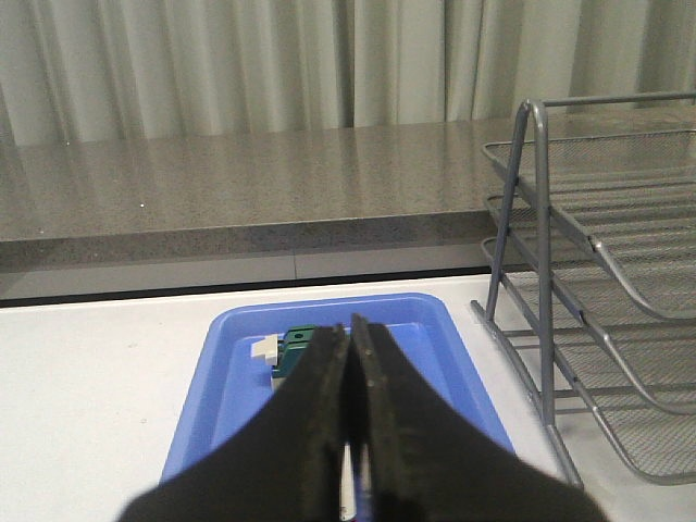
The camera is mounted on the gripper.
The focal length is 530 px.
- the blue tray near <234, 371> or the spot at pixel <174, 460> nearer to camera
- The spot at pixel <174, 460> is the nearer one.
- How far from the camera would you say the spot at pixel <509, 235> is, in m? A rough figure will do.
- 0.53 m from the camera.
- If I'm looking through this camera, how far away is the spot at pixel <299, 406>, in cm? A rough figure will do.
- 8 cm or so.
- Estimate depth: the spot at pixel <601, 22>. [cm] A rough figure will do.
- The camera is 124 cm from the spot at pixel <601, 22>.
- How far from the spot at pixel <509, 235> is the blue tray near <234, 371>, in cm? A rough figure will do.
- About 31 cm.
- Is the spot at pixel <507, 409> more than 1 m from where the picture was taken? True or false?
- false
